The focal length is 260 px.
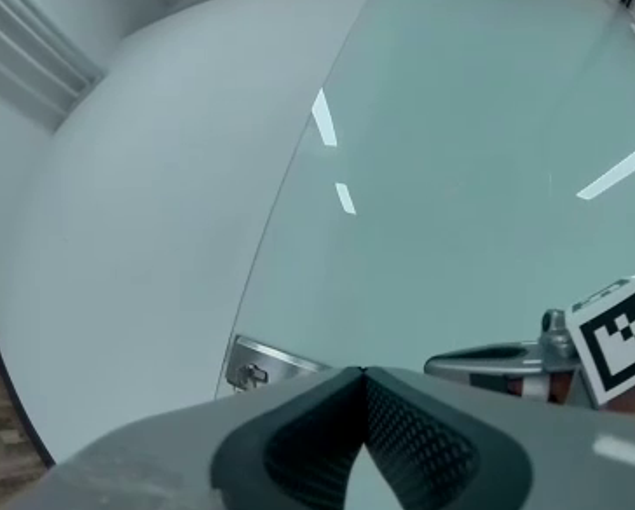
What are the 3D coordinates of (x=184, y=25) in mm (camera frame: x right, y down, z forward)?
(-742, -1167, 1038)

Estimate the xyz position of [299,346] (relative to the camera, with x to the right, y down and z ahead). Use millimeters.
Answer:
(-28, 134, 380)

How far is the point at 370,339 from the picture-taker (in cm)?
35.0

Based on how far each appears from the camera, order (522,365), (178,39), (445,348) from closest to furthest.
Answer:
1. (522,365)
2. (445,348)
3. (178,39)

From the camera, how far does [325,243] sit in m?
0.40

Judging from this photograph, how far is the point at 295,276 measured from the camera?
0.41 m

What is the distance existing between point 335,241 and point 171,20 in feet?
6.01

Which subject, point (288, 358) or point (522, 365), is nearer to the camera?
point (522, 365)

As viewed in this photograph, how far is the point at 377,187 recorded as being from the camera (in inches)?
15.48

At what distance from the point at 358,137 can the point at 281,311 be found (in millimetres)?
316

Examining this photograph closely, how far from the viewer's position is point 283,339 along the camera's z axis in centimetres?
38.9

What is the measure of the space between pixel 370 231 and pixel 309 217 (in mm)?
102

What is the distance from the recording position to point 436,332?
1.058 ft

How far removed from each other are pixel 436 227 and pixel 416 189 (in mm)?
69

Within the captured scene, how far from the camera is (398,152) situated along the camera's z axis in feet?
1.29

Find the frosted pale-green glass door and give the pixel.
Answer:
(487,182)

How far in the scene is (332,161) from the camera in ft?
1.41

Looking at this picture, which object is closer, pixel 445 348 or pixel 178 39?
pixel 445 348
